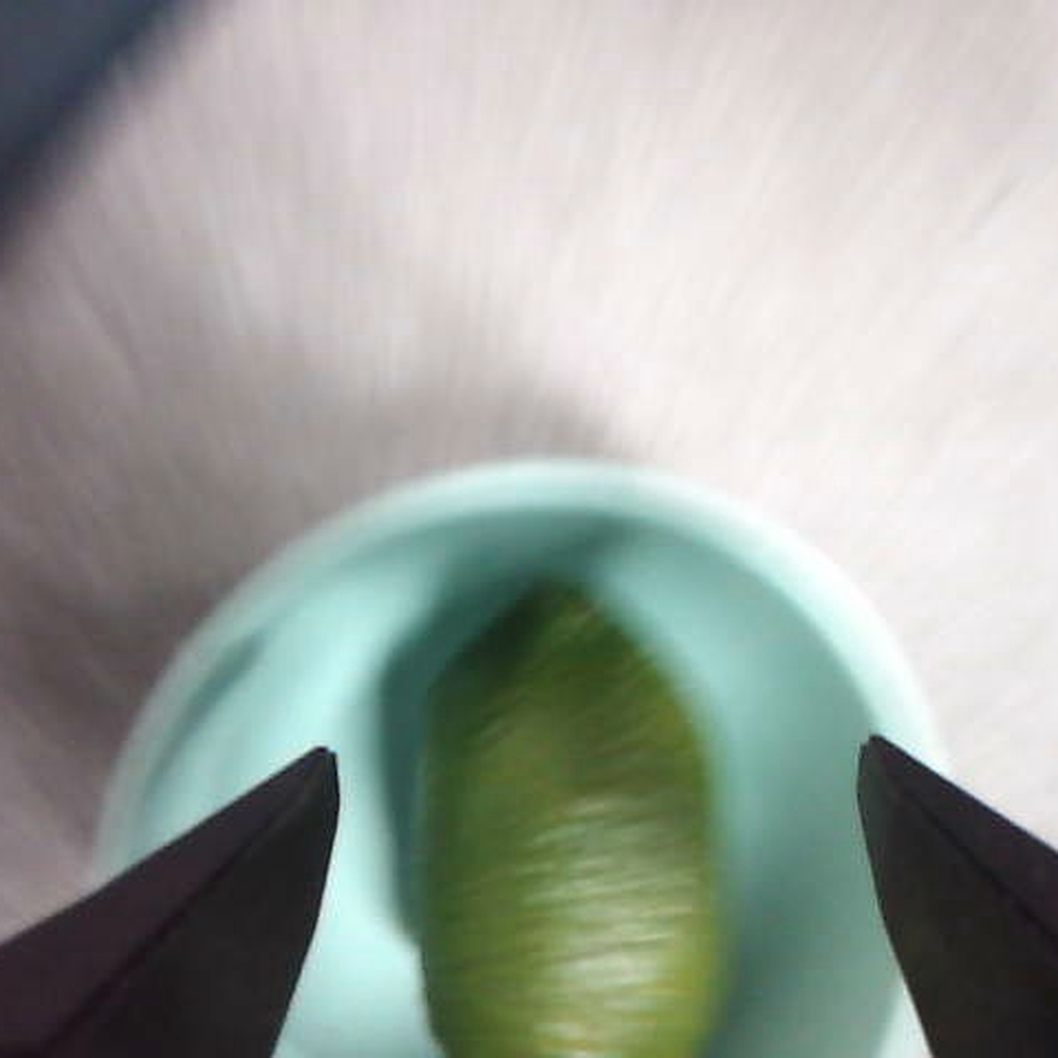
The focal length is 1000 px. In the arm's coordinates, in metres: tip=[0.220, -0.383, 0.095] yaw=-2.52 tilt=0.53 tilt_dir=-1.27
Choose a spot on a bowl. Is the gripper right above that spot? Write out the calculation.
Bowl: at (543, 483)
Where the gripper would land: (574, 752)
Offset right in the image: about -0.006 m
Offset up in the image: about 0.040 m
Image right, in the arm's axes = (cos(yaw), sin(yaw)) = (cos(-2.52), sin(-2.52)) = (-0.813, -0.582)
Image up, in the arm's axes = (-sin(yaw), cos(yaw)) = (0.582, -0.813)
Move = offset right * image right + offset up * image up = -0.006 * (-0.813, -0.582) + 0.040 * (0.582, -0.813) = (0.028, -0.029) m
New position = tip + move = (0.220, -0.383) + (0.028, -0.029) = (0.248, -0.412) m
Distance to move = sqrt(0.028^2 + (-0.029)^2) = 0.040 m
Lined up (within 0.02 m)? 0.040 >= 0.02, so no
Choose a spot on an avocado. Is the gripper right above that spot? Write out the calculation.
Avocado: at (569, 858)
Where the gripper would land: (574, 752)
Offset right in the image: about -0.001 m
Offset up in the image: about -0.015 m
Image right, in the arm's axes = (cos(yaw), sin(yaw)) = (cos(-2.52), sin(-2.52)) = (-0.813, -0.582)
Image up, in the arm's axes = (-sin(yaw), cos(yaw)) = (0.582, -0.813)
Move = offset right * image right + offset up * image up = -0.001 * (-0.813, -0.582) + (-0.015) * (0.582, -0.813) = (-0.008, 0.013) m
New position = tip + move = (0.220, -0.383) + (-0.008, 0.013) = (0.212, -0.370) m
Distance to move = sqrt((-0.008)^2 + 0.013^2) = 0.015 m
Lined up (within 0.02 m)? 0.015 < 0.02, so yes
